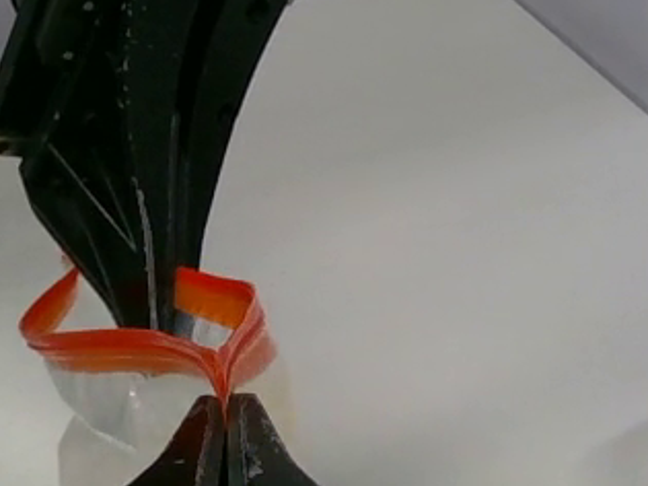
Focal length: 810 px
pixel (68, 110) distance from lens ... 25cm
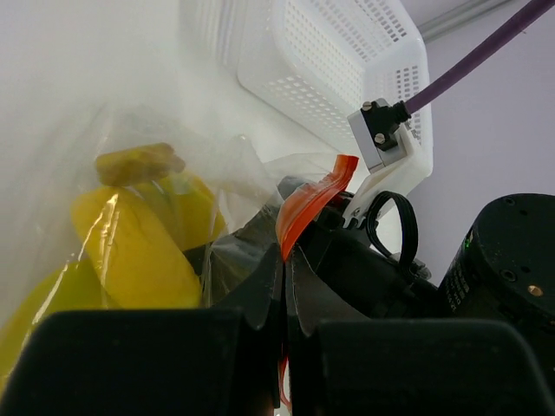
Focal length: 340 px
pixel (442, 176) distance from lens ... 67cm
